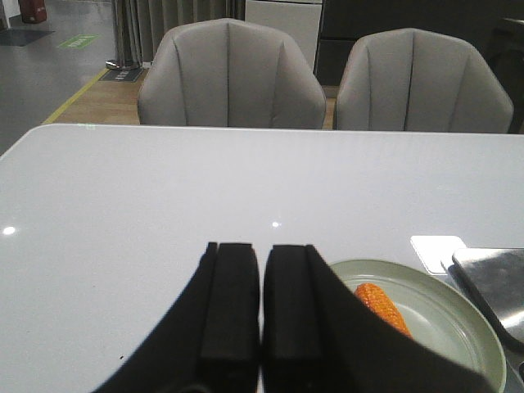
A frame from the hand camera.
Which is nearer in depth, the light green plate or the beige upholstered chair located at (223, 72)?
That's the light green plate.
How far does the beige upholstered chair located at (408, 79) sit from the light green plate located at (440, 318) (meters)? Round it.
Straight line: 0.89 metres.
